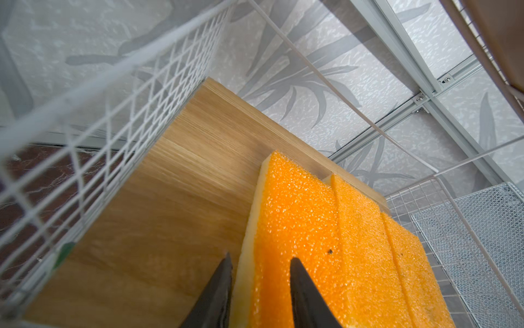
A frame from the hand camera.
<question>On the horizontal interval spanning the centers of the orange-faced pale foam sponge at (315, 221) and the thick yellow sponge at (426, 304), which end, right or left, is the orange-faced pale foam sponge at (315, 221) at?
a: right
b: left</question>
<answer>b: left</answer>
<question>To get rid of the thick yellow sponge at (426, 304) with a single half-width crop, which side should I cut away, right or left?
a: left
b: right</question>
<answer>b: right</answer>
